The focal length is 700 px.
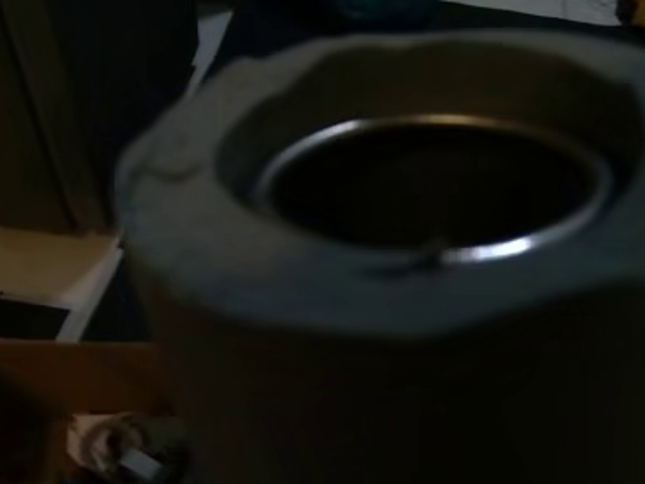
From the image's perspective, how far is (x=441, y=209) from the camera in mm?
89

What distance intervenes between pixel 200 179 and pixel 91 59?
2.879ft

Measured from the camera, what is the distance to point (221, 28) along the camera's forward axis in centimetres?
141.0

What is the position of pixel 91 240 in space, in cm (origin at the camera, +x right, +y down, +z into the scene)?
(-34.0, -0.1, 104.5)

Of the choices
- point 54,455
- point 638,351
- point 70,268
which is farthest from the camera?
point 70,268

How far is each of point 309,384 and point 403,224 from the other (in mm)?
39

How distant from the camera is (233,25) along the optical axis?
1418 mm

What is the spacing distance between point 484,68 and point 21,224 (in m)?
1.058

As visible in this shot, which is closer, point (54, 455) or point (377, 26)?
point (54, 455)

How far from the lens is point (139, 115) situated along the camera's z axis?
1.074 meters

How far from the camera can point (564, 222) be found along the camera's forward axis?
0.065 meters

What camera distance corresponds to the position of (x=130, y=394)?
0.787m

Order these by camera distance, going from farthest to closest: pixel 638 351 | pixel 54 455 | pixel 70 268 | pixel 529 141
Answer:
pixel 70 268 > pixel 54 455 > pixel 529 141 > pixel 638 351

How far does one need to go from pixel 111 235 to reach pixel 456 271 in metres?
1.049

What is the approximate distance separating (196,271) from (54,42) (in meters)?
0.805

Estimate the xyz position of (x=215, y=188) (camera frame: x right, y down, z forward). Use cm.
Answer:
(-1.0, -0.5, 6.9)

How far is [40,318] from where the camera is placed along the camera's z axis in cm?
95.7

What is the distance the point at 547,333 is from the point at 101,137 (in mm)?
958

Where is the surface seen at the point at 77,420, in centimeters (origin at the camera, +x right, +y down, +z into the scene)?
(-28.3, 20.7, 81.2)

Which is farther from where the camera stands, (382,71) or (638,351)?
(382,71)

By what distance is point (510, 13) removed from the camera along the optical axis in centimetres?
152.3

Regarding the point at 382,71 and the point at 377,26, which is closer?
the point at 382,71

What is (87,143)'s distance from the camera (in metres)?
0.907
